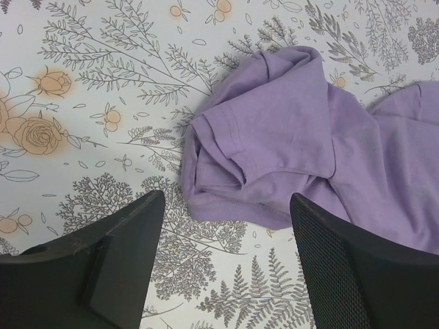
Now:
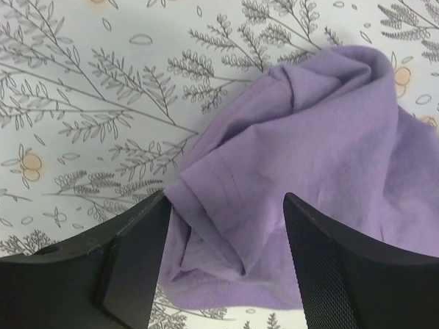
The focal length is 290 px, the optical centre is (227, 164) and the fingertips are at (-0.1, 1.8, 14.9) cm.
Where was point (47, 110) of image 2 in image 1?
[132, 80]
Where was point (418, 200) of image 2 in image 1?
[353, 138]
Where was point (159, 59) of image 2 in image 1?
[209, 55]
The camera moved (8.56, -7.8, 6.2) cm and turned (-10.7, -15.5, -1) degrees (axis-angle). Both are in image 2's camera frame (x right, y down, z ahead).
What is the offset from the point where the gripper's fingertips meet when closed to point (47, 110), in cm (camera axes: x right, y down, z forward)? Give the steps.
In image 1: (132, 80)
Lens distortion: small
Corrected for the turn = (132, 80) rotated by (10.7, 15.5, 1) degrees = (212, 22)
Disparity in x = 212 - 47 = 165 px
Pixels from centre = 212 - 227 = -15 px
Depth = (focal length * move right - pixels from centre * move ahead) / disparity = (290 * 8.56 - (-15) * 6.2) / 165 = (2482.4 - (-93)) / 165 = 2575.4 / 165 = 15.6 cm
Right of the camera = (x - centre x) * depth / focal length = (47 - 227) * 15.6 / 290 = -9.7 cm
Down from the camera = (y - centre y) * depth / focal length = (110 - 164) * 15.6 / 290 = -2.9 cm
Offset = (right, down, depth) - fingertips = (-9.7, -2.9, 15.6) - (-0.1, 1.8, 14.9) = (-9.6, -4.7, 0.7) cm
Would closing now pinch that exact spot? no
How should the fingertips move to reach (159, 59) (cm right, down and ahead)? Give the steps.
In image 1: (209, 55)
Lens distortion: small
Corrected for the turn = (209, 55) rotated by (10.7, 15.5, 1) degrees = (293, -16)
Disparity in x = 293 - 159 = 134 px
Pixels from centre = 293 - 227 = 66 px
Depth = (focal length * move right - pixels from centre * move ahead) / disparity = (290 * 8.56 - 66 * 6.2) / 134 = (2482.4 - 409.2) / 134 = 2073.2 / 134 = 15.5 cm
Right of the camera = (x - centre x) * depth / focal length = (159 - 227) * 15.5 / 290 = -3.6 cm
Down from the camera = (y - centre y) * depth / focal length = (59 - 164) * 15.5 / 290 = -5.6 cm
Offset = (right, down, depth) - fingertips = (-3.6, -5.6, 15.5) - (-0.1, 1.8, 14.9) = (-3.5, -7.4, 0.6) cm
Would closing now pinch that exact spot? no
